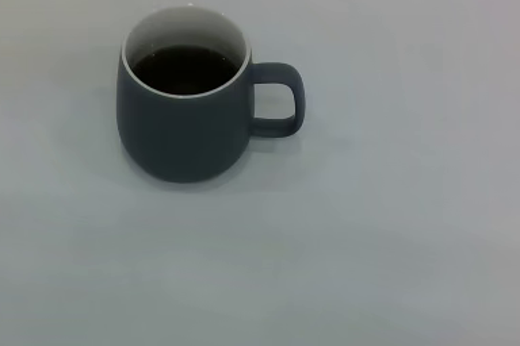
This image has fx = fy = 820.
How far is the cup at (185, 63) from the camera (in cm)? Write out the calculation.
Actual size: about 10.8 cm
Opposite edges: (157, 12), (237, 158)
Size in the image = sqrt((237 - 157)^2 + (158 - 12)^2) = 166 px
Distance = focal length * actual size / size in the image = 820 * 10.8 / 166 = 53.3 cm
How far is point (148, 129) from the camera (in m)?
0.524
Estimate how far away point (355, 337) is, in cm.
51.0
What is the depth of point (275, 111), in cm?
59.5
